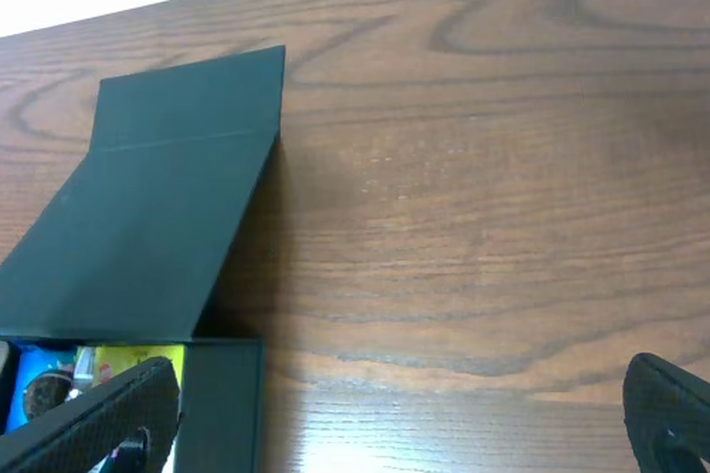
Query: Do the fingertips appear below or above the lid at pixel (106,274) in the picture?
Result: below
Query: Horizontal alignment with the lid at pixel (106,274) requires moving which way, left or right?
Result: left
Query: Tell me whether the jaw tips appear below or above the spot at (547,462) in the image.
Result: above
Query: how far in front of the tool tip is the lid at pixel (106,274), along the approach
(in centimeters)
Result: 19.8 cm
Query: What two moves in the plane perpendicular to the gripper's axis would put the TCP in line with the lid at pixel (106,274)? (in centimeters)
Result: 19.9 cm left, 9.2 cm down
